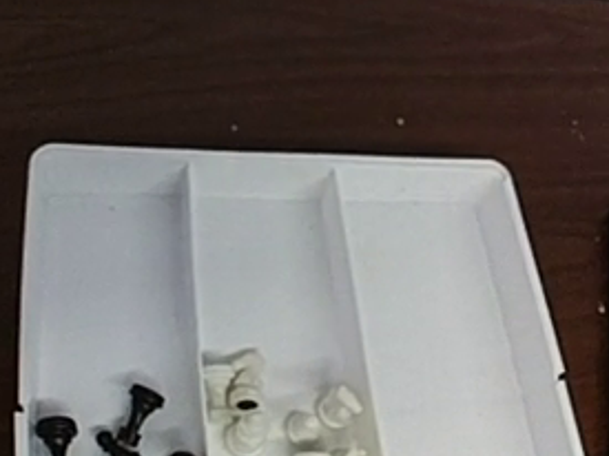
Depth of the point at (490, 156) from the viewer? Round it.
Answer:
49 cm
If you measured from the camera, how much farther would the point at (54, 49) be than the point at (556, 377)? Round it.
Answer:
8 cm
Compared with the point at (565, 408), is the point at (129, 131) closer to the camera? True or false?
Answer:
False
Checking: how far is the point at (510, 432) from my camera right now? Round it.
Answer:
39 cm
How far away does the point at (579, 337) sit from the point where this was shot? Round it.
Answer:
43 cm
How far from the point at (129, 131) is the point at (556, 377)? Round it.
Answer:
28 cm
